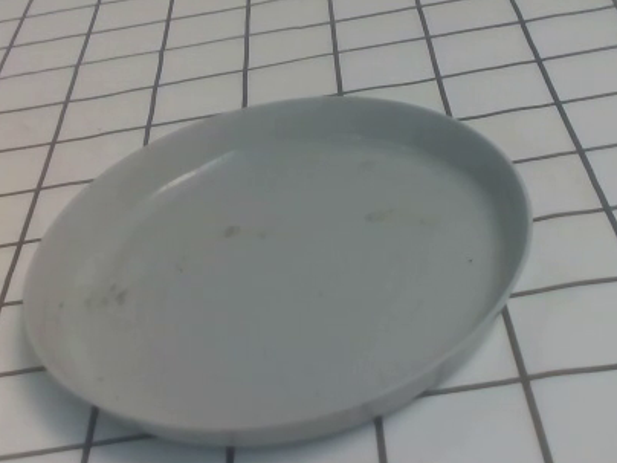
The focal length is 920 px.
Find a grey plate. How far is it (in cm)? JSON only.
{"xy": [274, 263], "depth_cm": 36.2}
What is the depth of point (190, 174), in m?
0.412
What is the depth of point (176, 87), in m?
0.488
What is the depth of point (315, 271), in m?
0.355
